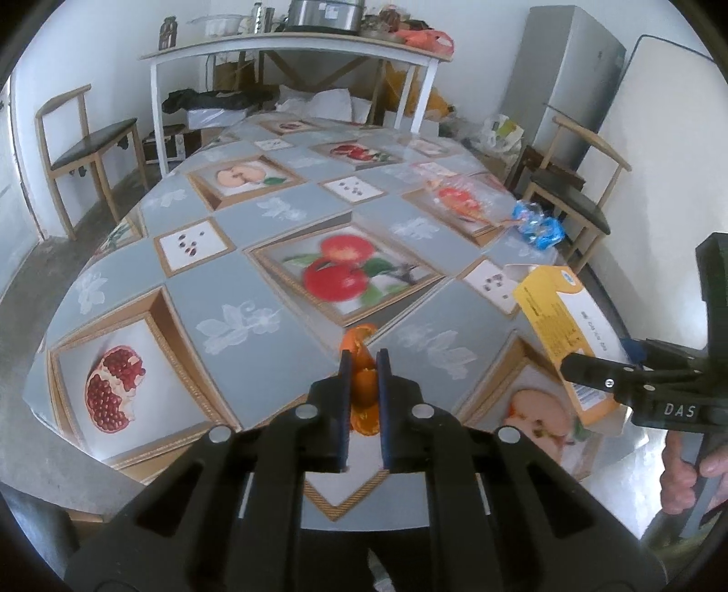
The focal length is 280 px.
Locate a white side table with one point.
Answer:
[291, 43]

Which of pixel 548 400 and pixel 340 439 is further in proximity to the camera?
pixel 548 400

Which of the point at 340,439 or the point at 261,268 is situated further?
the point at 261,268

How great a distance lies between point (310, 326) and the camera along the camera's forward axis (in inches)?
7.34

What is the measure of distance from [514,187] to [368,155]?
1433mm

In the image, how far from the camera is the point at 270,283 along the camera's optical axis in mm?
206

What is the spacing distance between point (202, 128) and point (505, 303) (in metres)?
1.329

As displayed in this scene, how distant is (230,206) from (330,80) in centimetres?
173.4

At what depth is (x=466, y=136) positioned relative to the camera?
1.463 meters

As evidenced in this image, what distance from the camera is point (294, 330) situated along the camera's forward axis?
7.14 inches

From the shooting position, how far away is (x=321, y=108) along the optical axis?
120.9 centimetres

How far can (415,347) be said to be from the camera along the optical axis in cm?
19.0

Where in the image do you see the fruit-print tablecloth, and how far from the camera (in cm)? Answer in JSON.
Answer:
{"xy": [255, 283], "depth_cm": 20.3}

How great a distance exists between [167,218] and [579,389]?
1.289ft

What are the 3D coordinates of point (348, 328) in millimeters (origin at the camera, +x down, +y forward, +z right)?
(26, 192, -12)

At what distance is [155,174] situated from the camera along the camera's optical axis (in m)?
1.176

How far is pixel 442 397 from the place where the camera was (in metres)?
0.166

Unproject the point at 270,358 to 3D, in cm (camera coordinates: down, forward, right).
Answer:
(4.3, 16.4, -6.0)

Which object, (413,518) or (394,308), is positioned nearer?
(413,518)

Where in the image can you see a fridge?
(573, 73)
